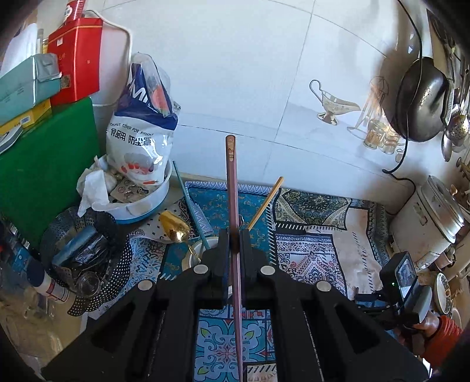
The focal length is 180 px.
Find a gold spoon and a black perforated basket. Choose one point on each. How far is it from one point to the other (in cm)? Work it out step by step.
Gold spoon: at (173, 229), depth ≈ 22.9 cm
Black perforated basket: at (88, 253), depth ≈ 21.7 cm
Gap in the image plane ≈ 17.6 cm
Depth gap = 22.9 - 21.7 = 1.2 cm
Straight-line distance = sqrt(gap in the image plane^2 + depth gap^2) = sqrt(17.6^2 + 1.2^2) = 17.6 cm
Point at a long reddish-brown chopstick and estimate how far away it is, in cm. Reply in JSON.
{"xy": [231, 182], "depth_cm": 13.8}
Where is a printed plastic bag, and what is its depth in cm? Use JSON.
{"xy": [144, 126], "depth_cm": 25.3}
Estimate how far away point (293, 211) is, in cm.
48.0
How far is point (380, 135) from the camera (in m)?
0.330
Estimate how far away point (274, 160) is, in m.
0.412
